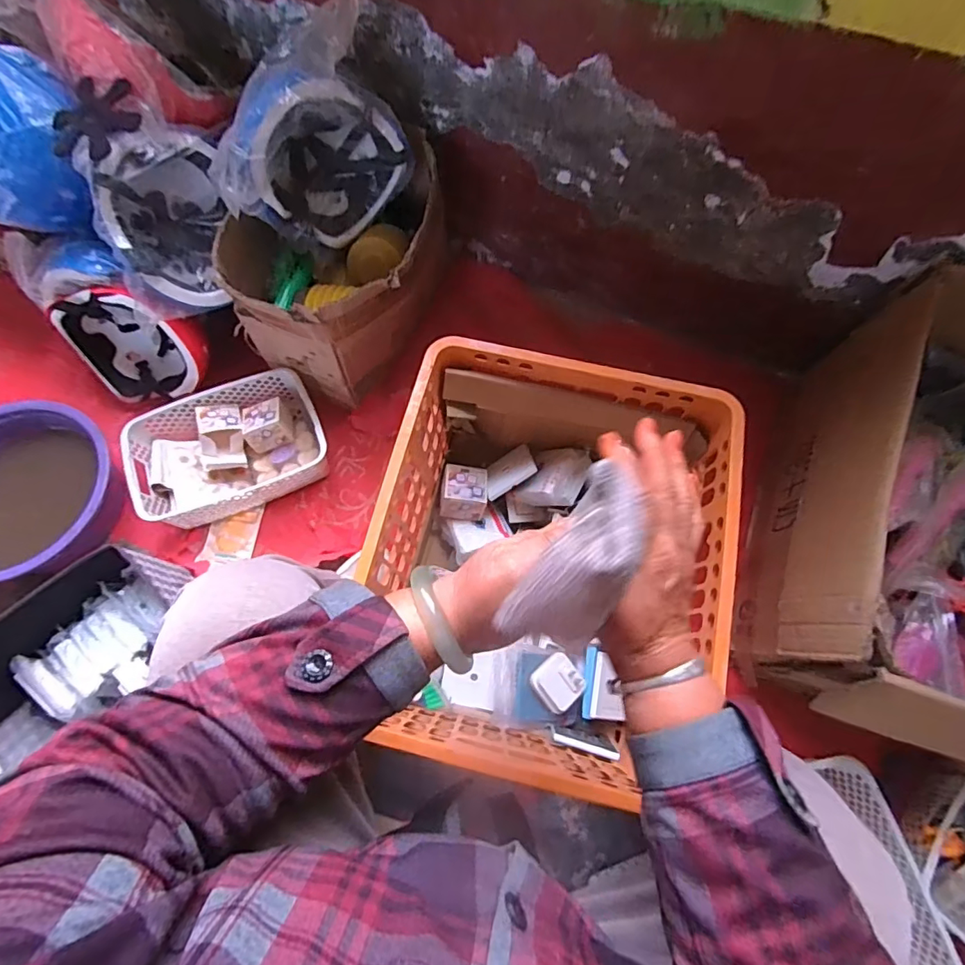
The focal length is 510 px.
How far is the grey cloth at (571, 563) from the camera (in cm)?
28.5
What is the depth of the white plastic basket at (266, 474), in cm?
86.0
